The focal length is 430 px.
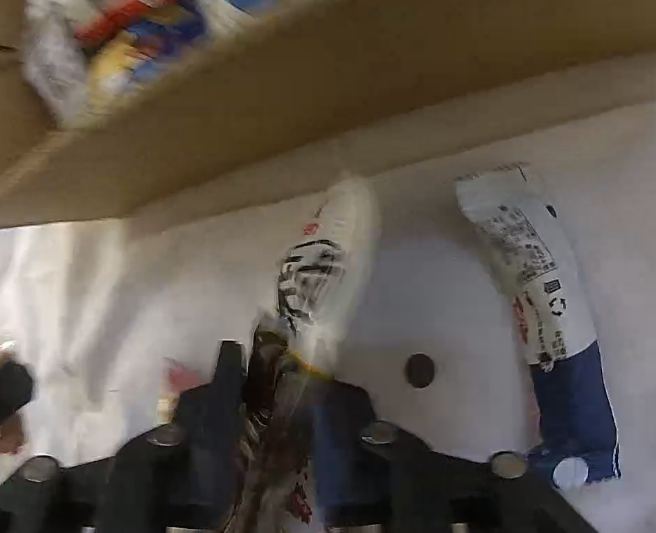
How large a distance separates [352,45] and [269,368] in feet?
0.27

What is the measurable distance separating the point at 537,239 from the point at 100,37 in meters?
0.18

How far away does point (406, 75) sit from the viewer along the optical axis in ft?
0.30

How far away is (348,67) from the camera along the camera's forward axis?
0.253ft

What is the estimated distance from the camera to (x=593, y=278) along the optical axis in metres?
0.10

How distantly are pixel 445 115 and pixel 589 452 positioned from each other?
10.5 cm

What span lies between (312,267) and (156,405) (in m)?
0.11

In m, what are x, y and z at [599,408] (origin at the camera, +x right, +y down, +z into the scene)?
(0.069, 0.036, 0.087)

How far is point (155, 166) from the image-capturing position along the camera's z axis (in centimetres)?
11.7

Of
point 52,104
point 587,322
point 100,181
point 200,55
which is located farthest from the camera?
point 52,104

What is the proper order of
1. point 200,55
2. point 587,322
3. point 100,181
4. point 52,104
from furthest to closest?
point 52,104, point 100,181, point 587,322, point 200,55

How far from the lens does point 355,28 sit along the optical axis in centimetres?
6.0

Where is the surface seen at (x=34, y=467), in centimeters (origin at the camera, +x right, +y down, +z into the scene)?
(-5.6, 4.1, 6.3)

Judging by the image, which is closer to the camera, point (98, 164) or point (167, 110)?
point (167, 110)

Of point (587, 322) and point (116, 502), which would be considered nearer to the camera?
point (116, 502)

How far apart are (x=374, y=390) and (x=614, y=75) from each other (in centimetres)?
12.1

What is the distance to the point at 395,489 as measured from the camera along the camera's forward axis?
68 mm

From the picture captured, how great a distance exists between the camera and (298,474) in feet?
0.36

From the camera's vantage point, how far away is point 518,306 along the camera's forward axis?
10.8cm

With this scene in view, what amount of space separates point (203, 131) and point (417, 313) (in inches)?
3.05

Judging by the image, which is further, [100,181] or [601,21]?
[100,181]

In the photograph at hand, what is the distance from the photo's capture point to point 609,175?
9.8 centimetres

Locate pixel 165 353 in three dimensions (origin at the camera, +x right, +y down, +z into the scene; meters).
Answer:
(-0.069, 0.038, 0.171)
